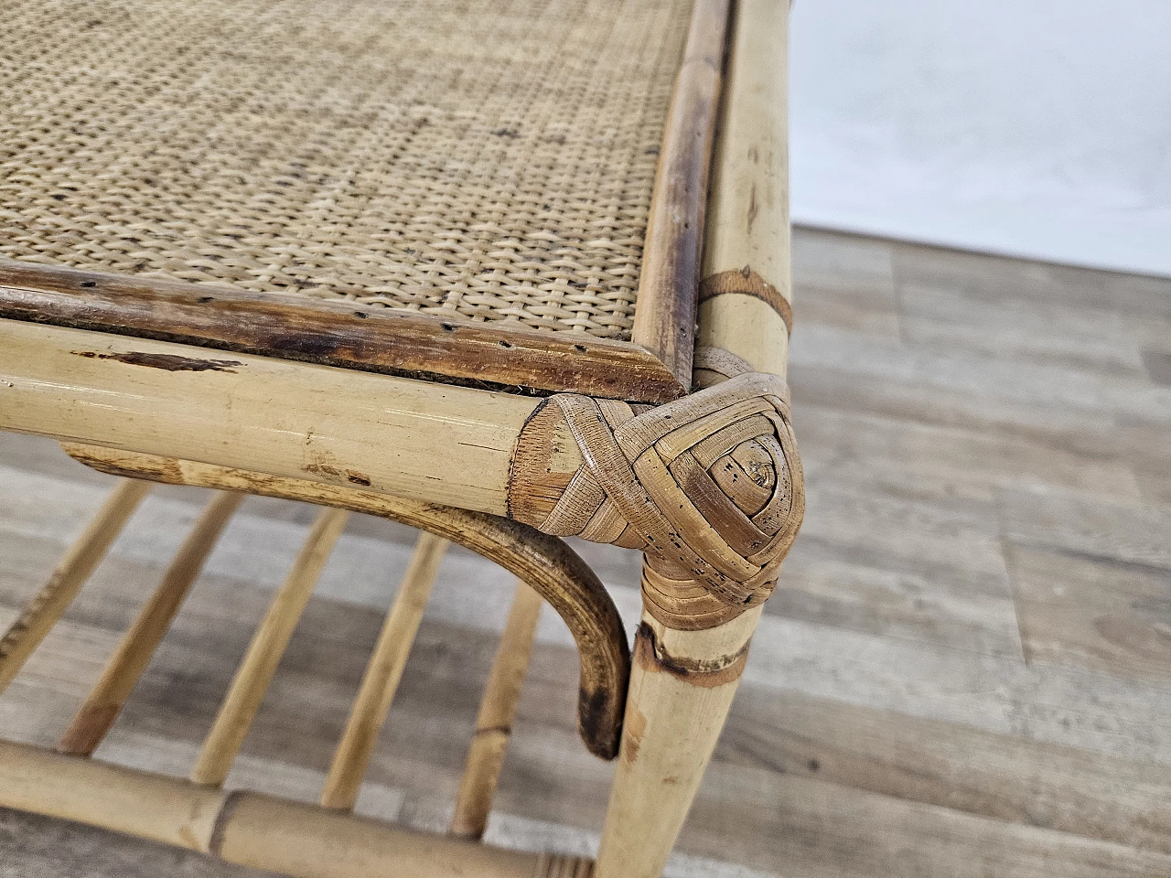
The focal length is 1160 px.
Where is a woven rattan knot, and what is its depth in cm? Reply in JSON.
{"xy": [671, 483], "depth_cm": 27.1}
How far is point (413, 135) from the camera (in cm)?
41.2
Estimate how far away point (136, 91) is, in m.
0.419
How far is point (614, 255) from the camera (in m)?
0.360
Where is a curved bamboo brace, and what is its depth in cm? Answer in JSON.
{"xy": [465, 531], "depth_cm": 31.7}
